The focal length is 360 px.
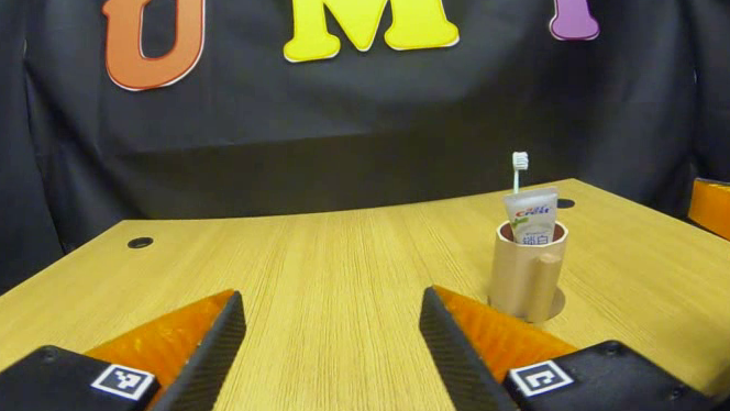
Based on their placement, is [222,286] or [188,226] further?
[188,226]

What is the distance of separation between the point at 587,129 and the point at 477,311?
74.7 cm

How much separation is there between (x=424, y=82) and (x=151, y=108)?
0.577 m

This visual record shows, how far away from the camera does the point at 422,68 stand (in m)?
0.620

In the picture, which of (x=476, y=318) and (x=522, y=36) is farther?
(x=522, y=36)

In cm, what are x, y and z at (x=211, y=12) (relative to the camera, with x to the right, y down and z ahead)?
(-31.7, -44.7, 57.5)

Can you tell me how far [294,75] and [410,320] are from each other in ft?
1.739

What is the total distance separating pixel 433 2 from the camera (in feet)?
1.889

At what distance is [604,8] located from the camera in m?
0.561

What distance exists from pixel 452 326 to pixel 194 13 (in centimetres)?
78.7

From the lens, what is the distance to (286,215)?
72.1cm

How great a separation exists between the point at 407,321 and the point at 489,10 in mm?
654

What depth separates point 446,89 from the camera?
0.632 meters

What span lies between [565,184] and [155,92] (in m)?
0.934

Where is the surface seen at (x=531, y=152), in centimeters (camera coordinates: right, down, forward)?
(35.5, -11.5, 67.8)

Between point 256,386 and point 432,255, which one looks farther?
point 432,255

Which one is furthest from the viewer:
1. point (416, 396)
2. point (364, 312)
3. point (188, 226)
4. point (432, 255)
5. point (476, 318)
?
point (188, 226)

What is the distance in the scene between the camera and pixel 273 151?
2.182 ft

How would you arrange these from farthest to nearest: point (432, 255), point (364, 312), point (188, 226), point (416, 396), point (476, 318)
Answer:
point (188, 226) → point (432, 255) → point (364, 312) → point (416, 396) → point (476, 318)

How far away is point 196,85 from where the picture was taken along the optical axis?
621mm

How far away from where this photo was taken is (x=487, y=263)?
474 millimetres

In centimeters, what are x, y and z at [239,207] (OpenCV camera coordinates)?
(-26.2, 0.9, 70.4)

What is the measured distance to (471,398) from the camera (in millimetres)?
83
